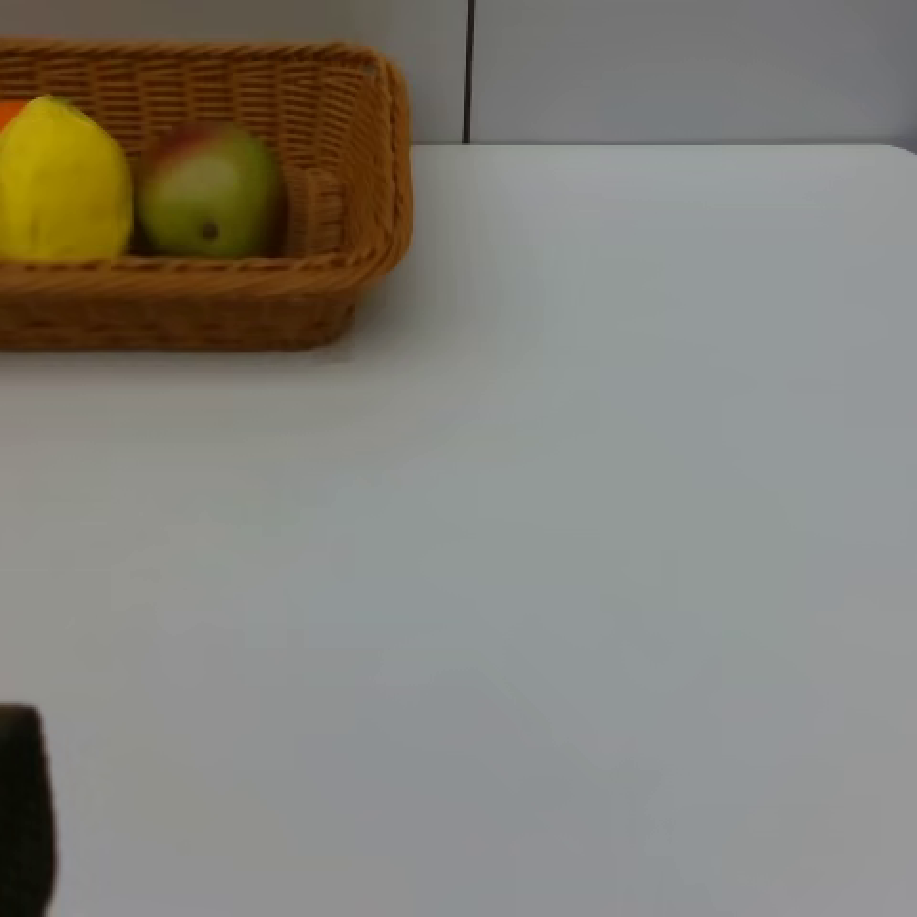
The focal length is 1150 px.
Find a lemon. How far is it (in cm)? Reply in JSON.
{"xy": [60, 190], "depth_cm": 51.4}
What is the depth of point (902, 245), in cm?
63.0
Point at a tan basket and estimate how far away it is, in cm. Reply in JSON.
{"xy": [327, 104], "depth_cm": 63.5}
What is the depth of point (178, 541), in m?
0.472
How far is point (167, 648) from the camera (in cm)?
43.7
